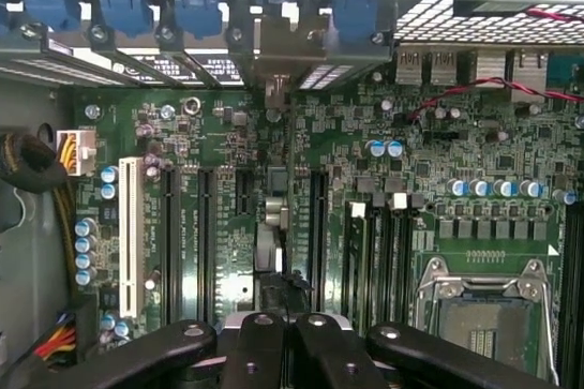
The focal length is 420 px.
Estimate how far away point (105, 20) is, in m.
0.112
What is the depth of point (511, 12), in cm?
9.9
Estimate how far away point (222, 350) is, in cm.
9.8
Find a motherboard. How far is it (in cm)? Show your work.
Position in the image: (417, 214)
Edges: (77, 198), (564, 233)
Size in the image = sqrt((564 - 77)^2 + (233 - 198)^2) = 488 px
Actual size: about 27.3 cm
Depth = focal length * actual size / size in the image = 420 * 27.3 / 488 = 23.5 cm
